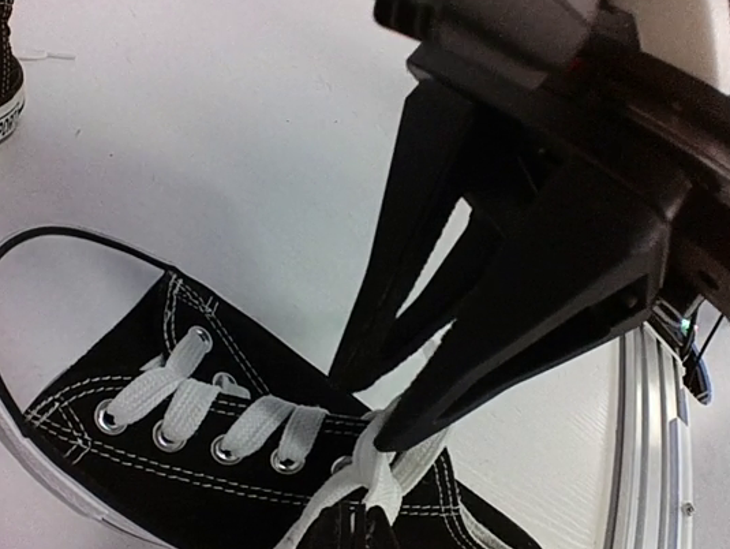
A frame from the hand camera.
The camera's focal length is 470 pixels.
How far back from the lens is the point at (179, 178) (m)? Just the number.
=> 0.215
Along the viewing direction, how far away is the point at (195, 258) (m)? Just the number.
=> 0.195
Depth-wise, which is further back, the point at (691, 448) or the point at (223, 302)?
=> point at (691, 448)
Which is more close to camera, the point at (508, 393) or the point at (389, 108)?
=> point at (508, 393)
